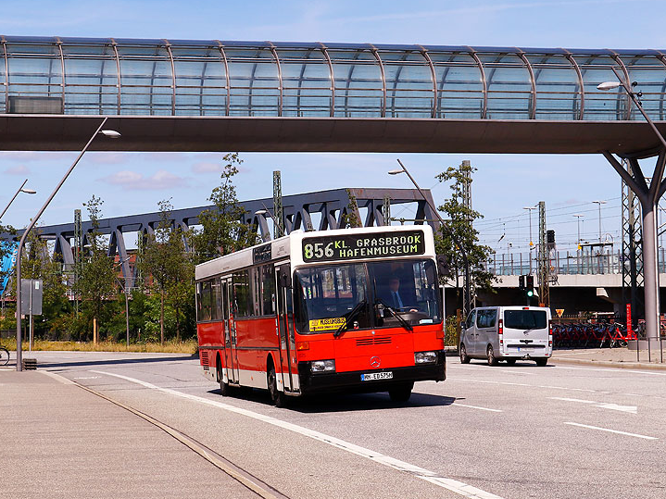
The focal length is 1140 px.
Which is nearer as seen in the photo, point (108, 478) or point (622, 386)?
point (108, 478)

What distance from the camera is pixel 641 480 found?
31.3 ft

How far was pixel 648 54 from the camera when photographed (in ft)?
139

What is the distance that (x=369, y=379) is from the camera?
1800 centimetres

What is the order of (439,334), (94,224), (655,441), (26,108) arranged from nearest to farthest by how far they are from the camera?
(655,441) → (439,334) → (26,108) → (94,224)

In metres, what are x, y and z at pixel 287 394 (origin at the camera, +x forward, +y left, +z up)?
(18.87, 0.75, -2.40)

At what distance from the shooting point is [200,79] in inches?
1546

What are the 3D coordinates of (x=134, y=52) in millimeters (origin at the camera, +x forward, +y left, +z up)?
(39047, 6800, 6768)

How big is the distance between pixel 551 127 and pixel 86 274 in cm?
4312

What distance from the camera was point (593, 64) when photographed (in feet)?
138

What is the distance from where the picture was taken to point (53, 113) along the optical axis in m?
38.2

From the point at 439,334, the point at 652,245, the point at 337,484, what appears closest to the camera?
the point at 337,484

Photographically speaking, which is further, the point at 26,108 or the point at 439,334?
the point at 26,108

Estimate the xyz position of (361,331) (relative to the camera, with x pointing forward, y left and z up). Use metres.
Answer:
(18.06, -0.45, -1.30)

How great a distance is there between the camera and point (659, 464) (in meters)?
10.5

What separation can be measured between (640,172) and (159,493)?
39.9 meters

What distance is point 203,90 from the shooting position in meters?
39.2

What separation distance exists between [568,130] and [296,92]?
1024 centimetres

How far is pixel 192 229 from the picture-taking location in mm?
66120

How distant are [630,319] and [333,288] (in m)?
38.6

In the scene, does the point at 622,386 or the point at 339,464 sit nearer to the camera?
the point at 339,464

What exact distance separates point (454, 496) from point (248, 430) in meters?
6.30

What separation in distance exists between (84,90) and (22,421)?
2391cm
